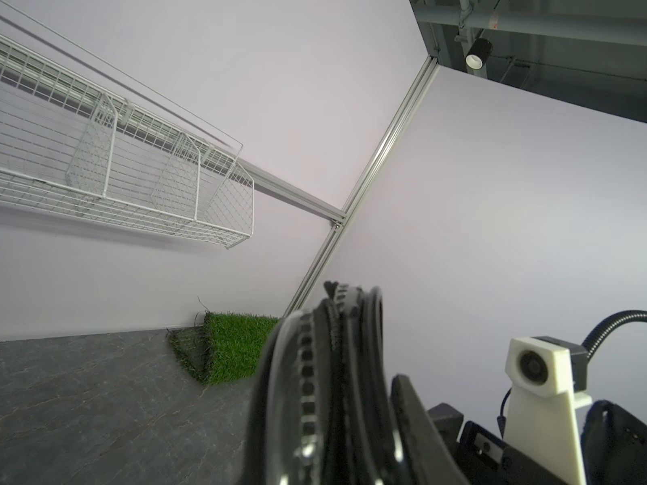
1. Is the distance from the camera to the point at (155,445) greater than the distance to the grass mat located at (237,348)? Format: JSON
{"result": false}
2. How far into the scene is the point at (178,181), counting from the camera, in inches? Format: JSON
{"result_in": 21.1}
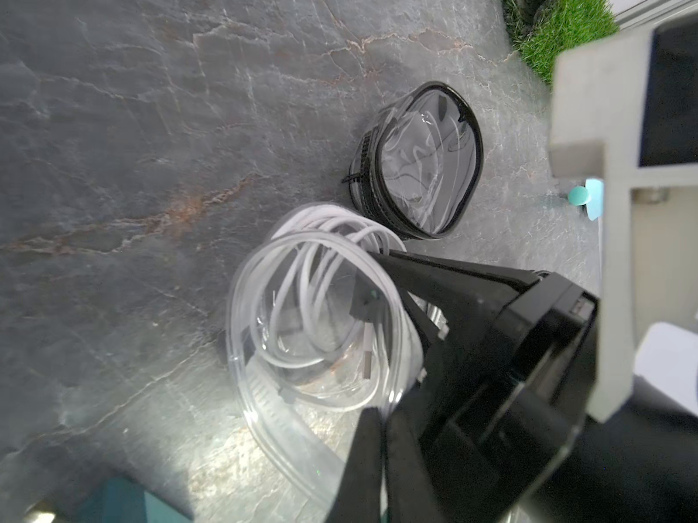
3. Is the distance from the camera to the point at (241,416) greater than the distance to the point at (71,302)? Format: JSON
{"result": true}
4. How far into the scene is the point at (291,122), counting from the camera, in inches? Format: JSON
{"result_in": 6.6}
